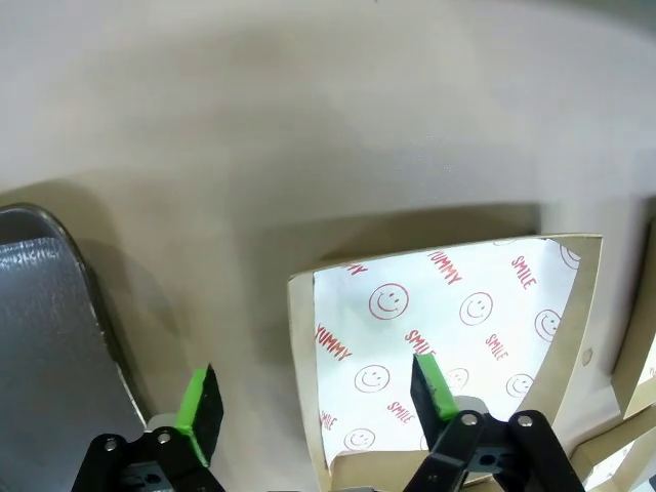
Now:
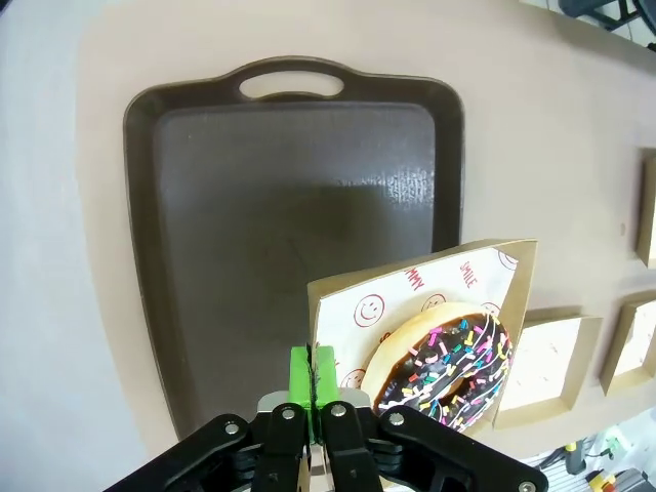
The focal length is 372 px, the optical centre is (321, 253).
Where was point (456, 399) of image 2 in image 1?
out of view
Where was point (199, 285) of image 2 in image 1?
out of view
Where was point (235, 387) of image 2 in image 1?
out of view
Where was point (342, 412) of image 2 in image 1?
on the gripper
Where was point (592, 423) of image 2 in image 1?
out of view
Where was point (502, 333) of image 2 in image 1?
out of view
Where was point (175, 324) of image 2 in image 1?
out of view
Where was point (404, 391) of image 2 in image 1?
out of view
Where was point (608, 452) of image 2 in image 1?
out of view
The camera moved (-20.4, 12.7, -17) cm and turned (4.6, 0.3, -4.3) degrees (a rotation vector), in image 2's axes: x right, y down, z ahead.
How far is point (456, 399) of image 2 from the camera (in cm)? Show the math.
Same point in image 1: out of view, so can't triangulate
Depth ≈ 17.3 cm
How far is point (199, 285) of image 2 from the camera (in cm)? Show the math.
Same point in image 1: out of view, so can't triangulate
Depth ≈ 33.6 cm
